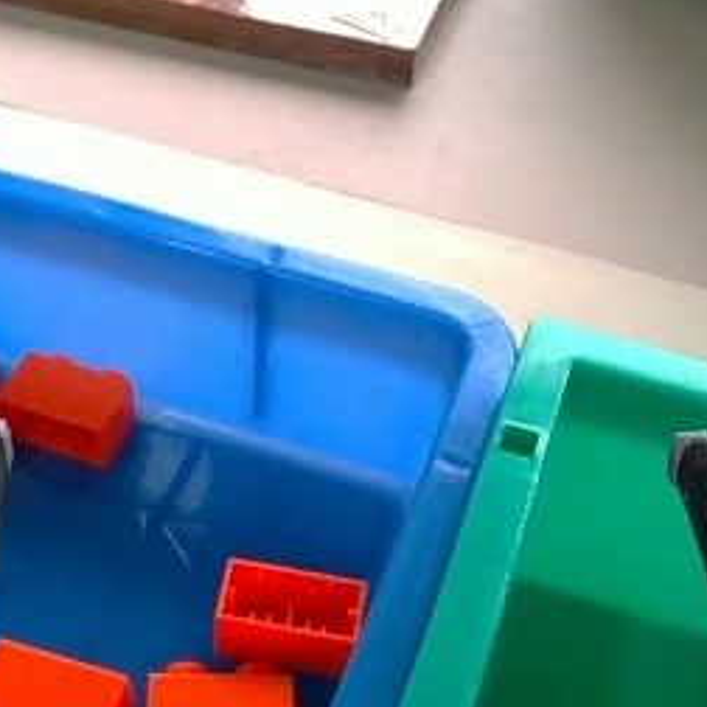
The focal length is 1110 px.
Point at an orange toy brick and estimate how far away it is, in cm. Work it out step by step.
Position in the image: (65, 408)
Endpoints: (1, 389), (131, 425)
Apparent size = √((131 - 1)² + (425 - 389)²) = 135 px
Actual size ≈ 3.1 cm
Depth = focal length × actual size / apparent size = 1110 × 3.1 / 135 = 25.5 cm
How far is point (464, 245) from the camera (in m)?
0.322
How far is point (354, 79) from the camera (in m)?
0.375
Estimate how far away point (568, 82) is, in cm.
37.6
